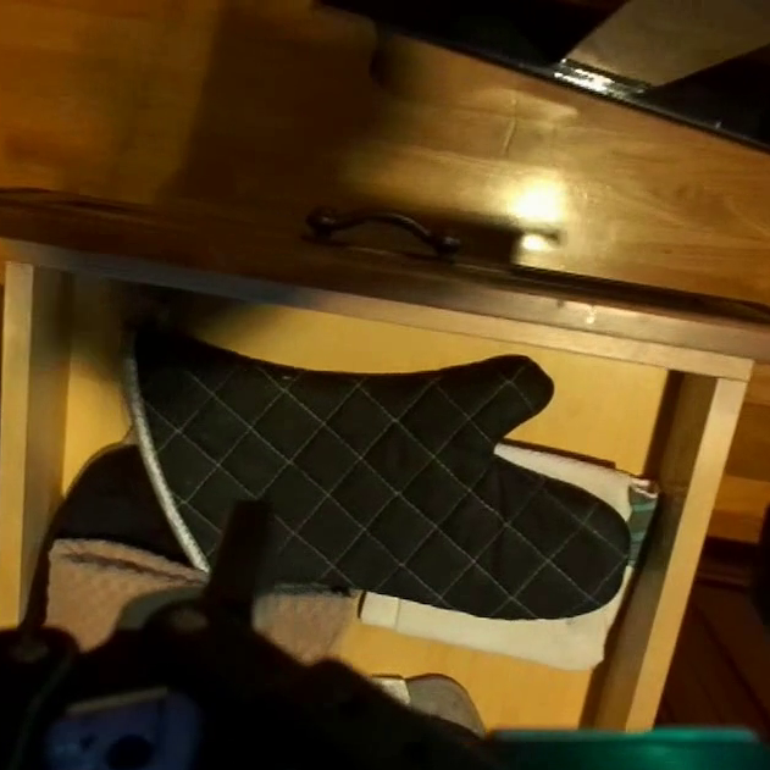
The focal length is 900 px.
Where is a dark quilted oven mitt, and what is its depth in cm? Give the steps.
Position in the image: (416, 520)
Endpoints: (146, 462), (584, 492)
Size in pixels = √((584 - 146)² + (492 - 462)²) = 439 px
True size ≈ 28.6 cm
Depth = focal length · true size / size in pixels = 900 · 28.6 / 439 = 58.6 cm
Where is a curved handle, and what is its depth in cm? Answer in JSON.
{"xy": [325, 221], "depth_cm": 54.3}
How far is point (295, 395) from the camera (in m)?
0.574
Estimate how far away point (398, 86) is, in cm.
107.3
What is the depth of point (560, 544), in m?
0.565
